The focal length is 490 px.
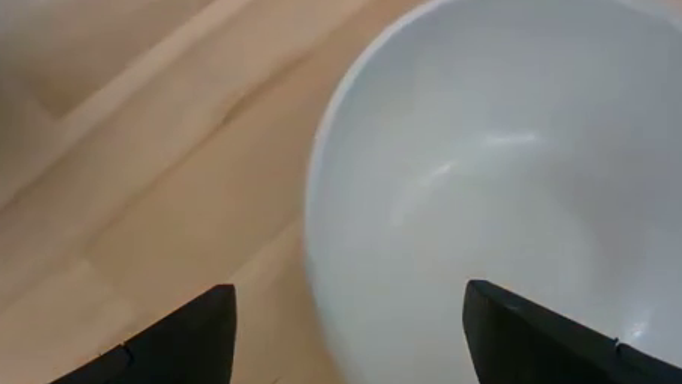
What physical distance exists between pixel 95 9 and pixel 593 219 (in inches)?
8.79

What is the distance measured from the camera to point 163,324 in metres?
0.079

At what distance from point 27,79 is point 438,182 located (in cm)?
17.1

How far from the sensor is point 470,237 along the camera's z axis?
19.9 cm

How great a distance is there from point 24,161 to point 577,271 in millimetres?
221

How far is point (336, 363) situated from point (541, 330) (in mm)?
110

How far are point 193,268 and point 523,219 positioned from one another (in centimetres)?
13.4

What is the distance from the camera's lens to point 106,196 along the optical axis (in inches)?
7.07

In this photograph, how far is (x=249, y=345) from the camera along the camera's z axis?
173 mm

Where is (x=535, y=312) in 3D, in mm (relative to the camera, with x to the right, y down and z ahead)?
(34, 21, 86)

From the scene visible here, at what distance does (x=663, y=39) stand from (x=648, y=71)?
0.012 m

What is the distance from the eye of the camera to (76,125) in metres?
0.186

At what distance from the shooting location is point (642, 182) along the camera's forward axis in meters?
0.192

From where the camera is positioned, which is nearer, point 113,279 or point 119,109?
point 113,279

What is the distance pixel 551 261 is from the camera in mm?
202

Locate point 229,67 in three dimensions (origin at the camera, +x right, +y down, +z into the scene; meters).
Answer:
(-0.048, -0.053, 0.207)

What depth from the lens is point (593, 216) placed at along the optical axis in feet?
0.662

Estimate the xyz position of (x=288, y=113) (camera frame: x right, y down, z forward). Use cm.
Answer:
(-2.3, -3.2, 20.5)

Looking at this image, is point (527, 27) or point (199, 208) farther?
point (199, 208)

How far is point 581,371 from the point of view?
0.069 meters
